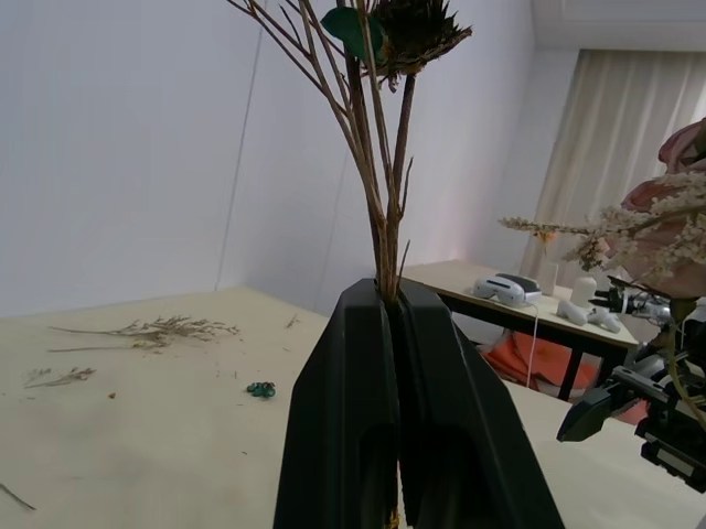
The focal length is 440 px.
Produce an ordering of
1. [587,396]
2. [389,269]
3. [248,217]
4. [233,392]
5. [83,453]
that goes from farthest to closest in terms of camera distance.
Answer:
1. [248,217]
2. [233,392]
3. [83,453]
4. [587,396]
5. [389,269]

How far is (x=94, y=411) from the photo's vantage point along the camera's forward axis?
370 millimetres

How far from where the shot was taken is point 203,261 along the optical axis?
81.3 cm

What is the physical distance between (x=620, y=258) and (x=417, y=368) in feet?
0.373

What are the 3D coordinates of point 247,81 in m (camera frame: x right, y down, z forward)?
(-0.186, -0.340, 0.790)

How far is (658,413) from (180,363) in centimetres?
45.1

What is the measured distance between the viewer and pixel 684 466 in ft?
0.833

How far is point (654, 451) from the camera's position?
0.880 ft

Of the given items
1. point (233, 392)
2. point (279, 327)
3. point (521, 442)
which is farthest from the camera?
point (279, 327)

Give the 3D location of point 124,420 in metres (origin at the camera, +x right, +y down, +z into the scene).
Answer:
(-0.191, 0.131, 0.367)

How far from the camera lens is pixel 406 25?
4.14 inches

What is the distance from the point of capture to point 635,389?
273 mm

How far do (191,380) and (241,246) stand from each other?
0.473 meters

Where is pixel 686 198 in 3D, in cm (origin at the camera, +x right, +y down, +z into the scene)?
(11.0, -2.2, 13.9)

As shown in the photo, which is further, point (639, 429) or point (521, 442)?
point (639, 429)

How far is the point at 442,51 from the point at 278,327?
634mm

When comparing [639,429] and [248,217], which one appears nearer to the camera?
[639,429]

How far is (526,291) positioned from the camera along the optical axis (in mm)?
1382

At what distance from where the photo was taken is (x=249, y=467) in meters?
0.341

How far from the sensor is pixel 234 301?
804 mm

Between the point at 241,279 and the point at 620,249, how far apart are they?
0.849 m

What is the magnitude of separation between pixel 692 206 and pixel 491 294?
129.9 centimetres

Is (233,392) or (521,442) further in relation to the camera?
(233,392)
